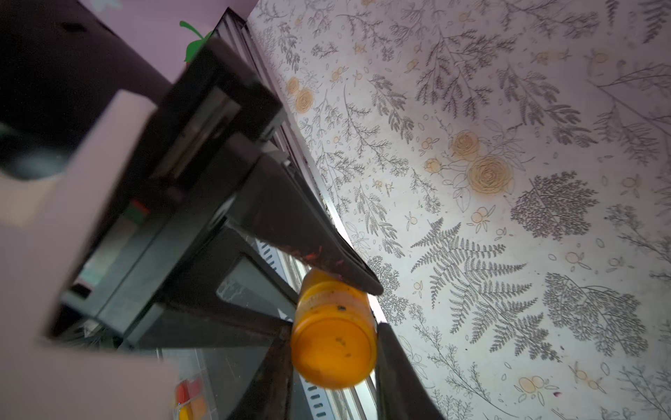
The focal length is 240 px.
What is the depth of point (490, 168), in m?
0.25
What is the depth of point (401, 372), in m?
0.07
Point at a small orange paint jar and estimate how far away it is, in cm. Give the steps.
Position in the image: (334, 336)
Opposite edges: (293, 323), (376, 339)
Span in the image = √((376 − 293)² + (339 − 323)²) = 85 px
Real span ≈ 2.9 cm
Distance = focal length × real span / span in the image = 240 × 2.9 / 85 = 8.2 cm
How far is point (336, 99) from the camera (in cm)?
36.5
